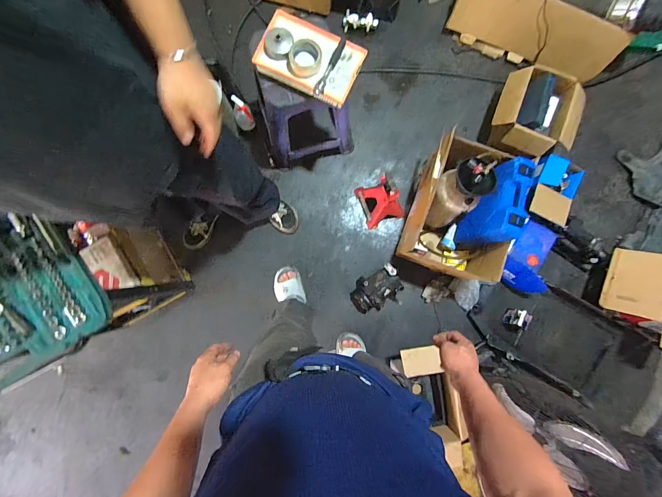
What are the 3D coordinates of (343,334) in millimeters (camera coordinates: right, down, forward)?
(57, 398, 1480)

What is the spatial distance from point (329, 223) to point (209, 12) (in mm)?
1201

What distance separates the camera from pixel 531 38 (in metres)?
1.536

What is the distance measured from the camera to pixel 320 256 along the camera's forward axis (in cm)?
150.5

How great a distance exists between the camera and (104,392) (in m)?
1.478

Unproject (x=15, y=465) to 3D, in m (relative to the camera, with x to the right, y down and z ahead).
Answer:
(-1.428, 0.980, 1.451)

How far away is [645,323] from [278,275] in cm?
157.0

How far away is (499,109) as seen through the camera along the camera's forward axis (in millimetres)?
1425

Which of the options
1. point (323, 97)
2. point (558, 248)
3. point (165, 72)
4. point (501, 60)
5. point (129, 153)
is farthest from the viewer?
point (501, 60)

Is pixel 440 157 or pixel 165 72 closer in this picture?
pixel 165 72

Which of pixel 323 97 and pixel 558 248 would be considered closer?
pixel 323 97

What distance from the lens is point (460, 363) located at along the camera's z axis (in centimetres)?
61.3

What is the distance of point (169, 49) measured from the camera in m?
0.466

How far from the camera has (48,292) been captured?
0.689m

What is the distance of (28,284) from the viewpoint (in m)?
0.687

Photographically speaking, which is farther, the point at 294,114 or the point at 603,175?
the point at 603,175

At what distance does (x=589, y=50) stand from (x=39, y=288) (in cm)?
219.9

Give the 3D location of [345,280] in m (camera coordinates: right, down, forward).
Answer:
(0.068, 0.151, 1.516)

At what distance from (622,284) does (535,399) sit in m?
0.612

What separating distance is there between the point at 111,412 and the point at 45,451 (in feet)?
1.108

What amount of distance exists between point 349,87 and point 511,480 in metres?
1.022

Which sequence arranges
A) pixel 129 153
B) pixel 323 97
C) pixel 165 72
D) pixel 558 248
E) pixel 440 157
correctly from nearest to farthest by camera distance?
pixel 165 72 < pixel 129 153 < pixel 323 97 < pixel 440 157 < pixel 558 248

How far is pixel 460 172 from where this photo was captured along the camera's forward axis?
1.131 meters
